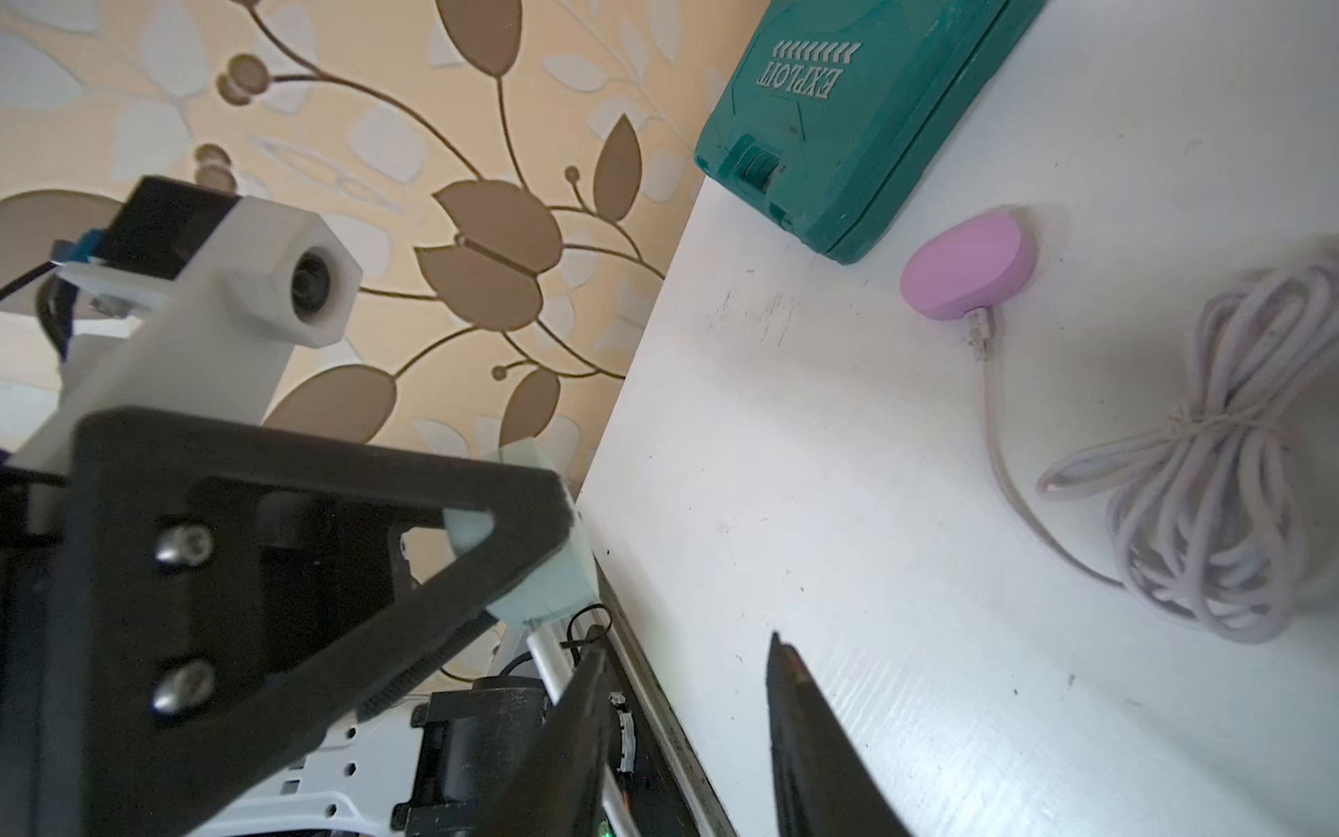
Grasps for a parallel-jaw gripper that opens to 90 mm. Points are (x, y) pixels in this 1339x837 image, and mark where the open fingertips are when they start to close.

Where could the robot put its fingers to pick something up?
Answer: [[964, 211], [969, 329]]

